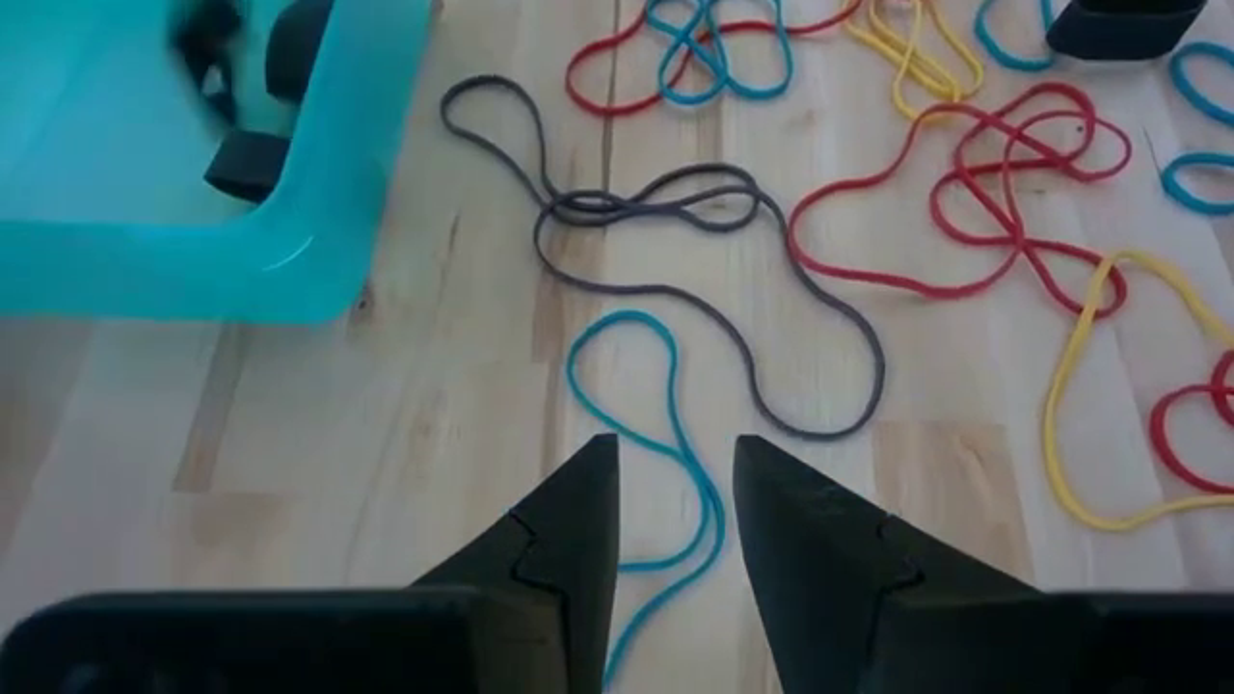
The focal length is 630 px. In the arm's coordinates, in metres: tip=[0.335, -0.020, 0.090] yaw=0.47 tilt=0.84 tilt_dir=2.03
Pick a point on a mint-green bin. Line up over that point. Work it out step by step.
Mint-green bin: at (130, 241)
Where the gripper would land: (657, 552)
Error right in the picture ≈ -0.134 m
Error up in the picture ≈ 0.063 m
Picture right, in the arm's axes = (cos(yaw), sin(yaw)) = (cos(0.47), sin(0.47)) = (0.892, 0.453)
Picture up, in the arm's axes = (-sin(yaw), cos(yaw)) = (-0.453, 0.892)
Move = error right × picture right + error up × picture up = -0.134 × (0.892, 0.453) + 0.063 × (-0.453, 0.892) = (-0.148, -0.005) m
Goal = tip + move = (0.335, -0.020) + (-0.148, -0.005) = (0.187, -0.025) m
Length of the move = √((-0.148)² + (-0.005)²) = 0.148 m
Lined up before the move (within 0.02 m)? 0.148 ≥ 0.02, so no
